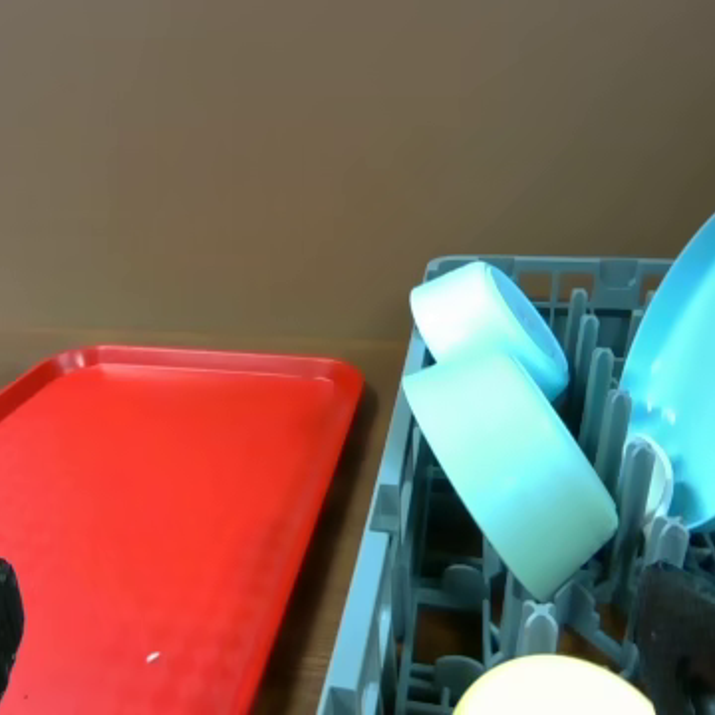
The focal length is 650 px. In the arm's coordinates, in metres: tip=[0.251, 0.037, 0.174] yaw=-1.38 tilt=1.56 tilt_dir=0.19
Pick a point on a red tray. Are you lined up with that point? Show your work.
Red tray: pixel (132, 473)
Going straight down, the gripper lands: below the picture
Error right in the picture ≈ -0.144 m
Error up in the picture ≈ 0.298 m
Picture right, in the arm's axes = (cos(yaw), sin(yaw)) = (cos(-1.38), sin(-1.38)) = (0.190, -0.982)
Picture up, in the arm's axes = (-sin(yaw), cos(yaw)) = (0.982, 0.190)
Move = error right × picture right + error up × picture up = -0.144 × (0.190, -0.982) + 0.298 × (0.982, 0.190) = (0.265, 0.198) m
Goal = tip + move = (0.251, 0.037) + (0.265, 0.198) = (0.516, 0.235) m
Distance to move = √(0.265² + 0.198²) = 0.331 m
Lined up (within 0.02 m)? 0.331 ≥ 0.02, so no
